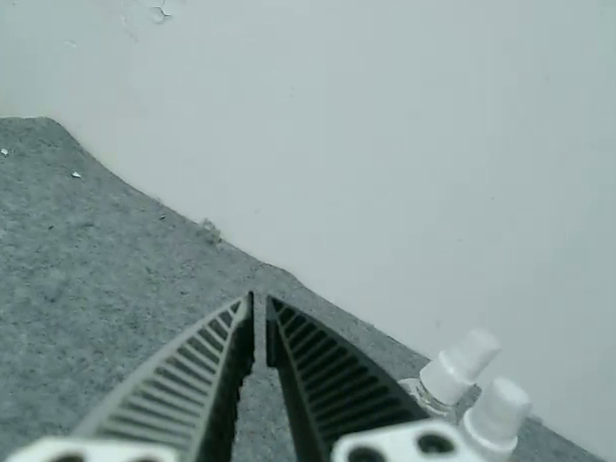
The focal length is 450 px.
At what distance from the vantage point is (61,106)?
0.508 meters

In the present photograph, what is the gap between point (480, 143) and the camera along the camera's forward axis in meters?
0.420

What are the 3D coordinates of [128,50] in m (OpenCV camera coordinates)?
(-0.186, -0.187, 0.472)

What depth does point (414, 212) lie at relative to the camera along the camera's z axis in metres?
0.457

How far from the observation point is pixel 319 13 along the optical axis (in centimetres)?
41.7

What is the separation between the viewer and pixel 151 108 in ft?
1.591

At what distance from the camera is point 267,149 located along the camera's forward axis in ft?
1.547

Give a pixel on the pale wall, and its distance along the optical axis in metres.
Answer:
[390,142], 0.439 metres

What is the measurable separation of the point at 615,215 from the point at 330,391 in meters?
0.419

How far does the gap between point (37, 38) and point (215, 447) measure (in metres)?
0.546

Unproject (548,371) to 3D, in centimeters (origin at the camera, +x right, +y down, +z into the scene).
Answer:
(25.0, 14.6, 47.9)

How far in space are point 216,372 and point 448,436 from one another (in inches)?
1.84

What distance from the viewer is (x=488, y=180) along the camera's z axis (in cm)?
42.9

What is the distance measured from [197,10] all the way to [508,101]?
0.302 m

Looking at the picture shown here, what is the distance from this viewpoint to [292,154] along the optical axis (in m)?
0.467
